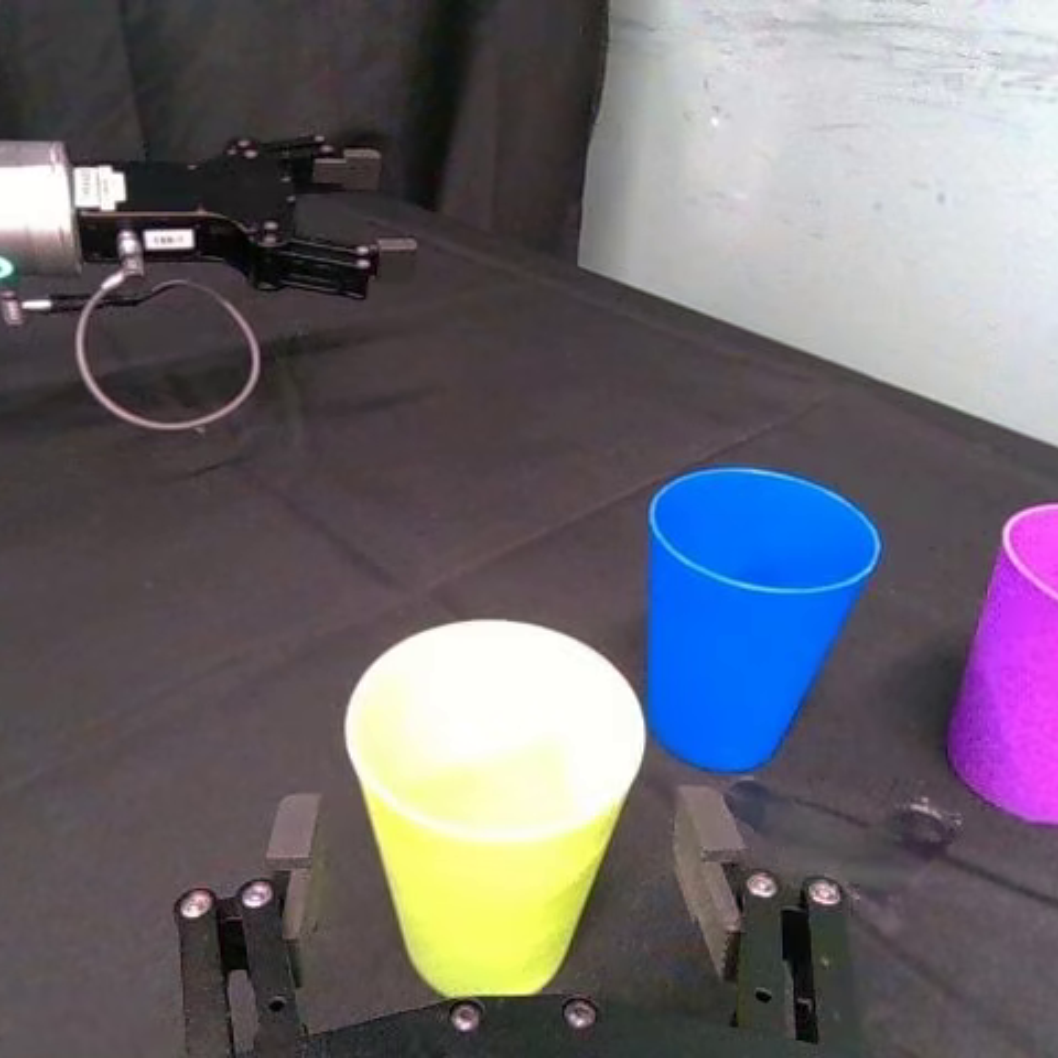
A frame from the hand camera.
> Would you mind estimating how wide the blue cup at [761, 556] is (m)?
0.054 meters, roughly.
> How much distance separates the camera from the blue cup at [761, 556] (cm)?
Its depth is about 28.4 centimeters.
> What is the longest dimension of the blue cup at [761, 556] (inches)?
My estimate is 3.7 inches.
